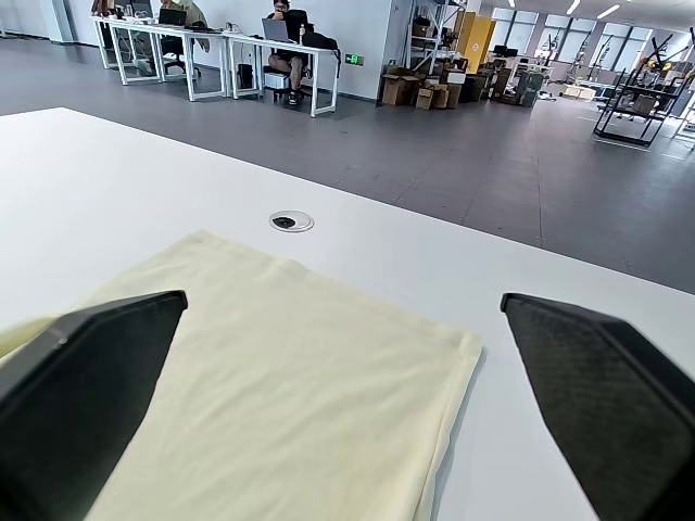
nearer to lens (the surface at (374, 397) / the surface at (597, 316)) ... the surface at (597, 316)
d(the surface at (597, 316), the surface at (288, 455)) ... 18.4 cm
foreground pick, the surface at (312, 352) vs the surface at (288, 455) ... the surface at (288, 455)
